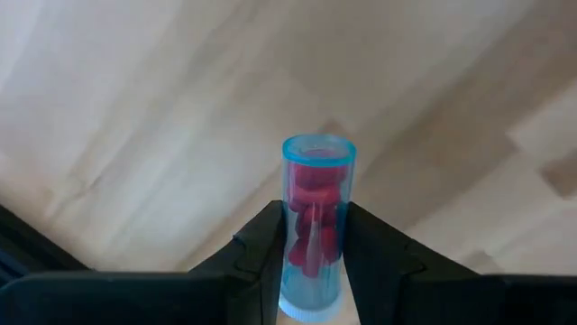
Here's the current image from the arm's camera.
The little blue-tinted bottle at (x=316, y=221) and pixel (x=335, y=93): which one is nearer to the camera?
little blue-tinted bottle at (x=316, y=221)
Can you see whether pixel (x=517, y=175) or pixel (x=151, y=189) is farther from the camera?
pixel (x=151, y=189)
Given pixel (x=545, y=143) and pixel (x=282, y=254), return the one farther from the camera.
pixel (x=545, y=143)
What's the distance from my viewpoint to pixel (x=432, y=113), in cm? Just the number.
12.4
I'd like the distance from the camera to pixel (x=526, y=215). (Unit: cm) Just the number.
13.7
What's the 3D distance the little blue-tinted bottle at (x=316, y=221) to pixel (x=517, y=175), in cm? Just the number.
10.3
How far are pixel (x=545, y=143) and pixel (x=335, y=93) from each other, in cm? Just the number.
9.2
